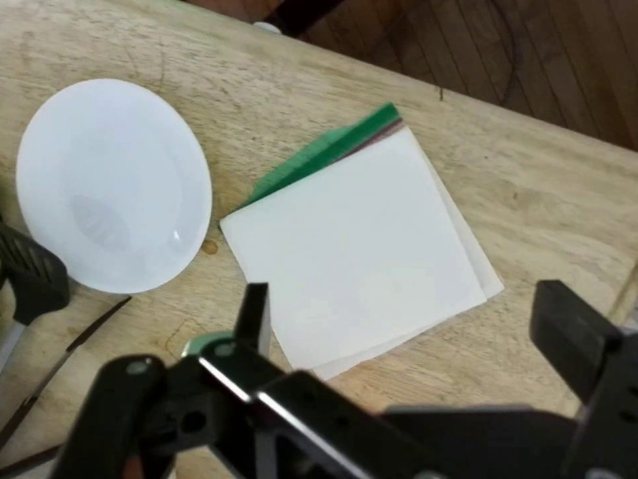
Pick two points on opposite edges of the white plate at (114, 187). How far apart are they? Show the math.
True span ~ 17.3 cm
Opposite edges: (40, 106), (188, 263)
Apparent span = sqrt((188 - 40)**2 + (263 - 106)**2) = 216 px
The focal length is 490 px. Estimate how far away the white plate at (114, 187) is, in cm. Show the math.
Depth = focal length * true span / apparent span = 490 * 17.3 / 216 = 39.2 cm
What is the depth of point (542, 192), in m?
0.348
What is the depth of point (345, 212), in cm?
37.0
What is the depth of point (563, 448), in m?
0.085
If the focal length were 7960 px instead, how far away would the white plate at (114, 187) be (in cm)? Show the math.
Depth = focal length * true span / apparent span = 7960 * 17.3 / 216 = 637.5 cm
